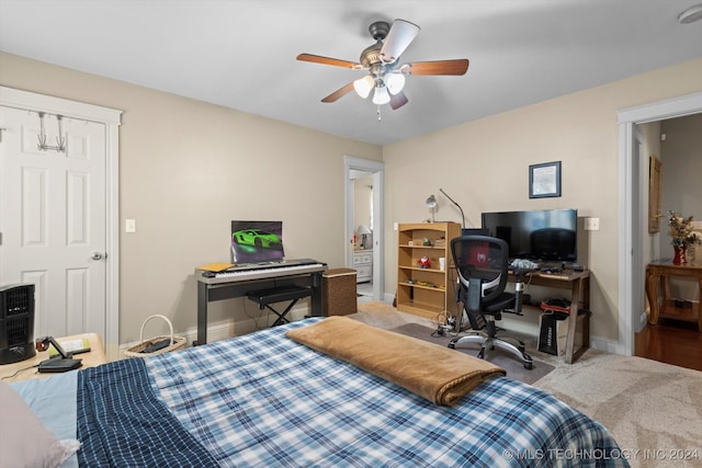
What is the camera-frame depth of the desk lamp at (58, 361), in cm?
149.0
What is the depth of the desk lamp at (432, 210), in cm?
422.7
